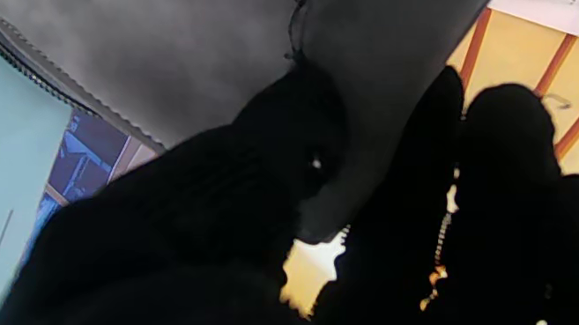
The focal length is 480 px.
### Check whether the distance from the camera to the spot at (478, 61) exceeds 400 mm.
yes

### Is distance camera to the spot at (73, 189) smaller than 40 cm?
no

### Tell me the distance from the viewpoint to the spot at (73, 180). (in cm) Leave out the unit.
75.9

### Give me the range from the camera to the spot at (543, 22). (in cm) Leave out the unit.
48.6

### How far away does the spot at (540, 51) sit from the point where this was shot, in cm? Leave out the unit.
49.2

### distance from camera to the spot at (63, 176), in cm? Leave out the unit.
77.2

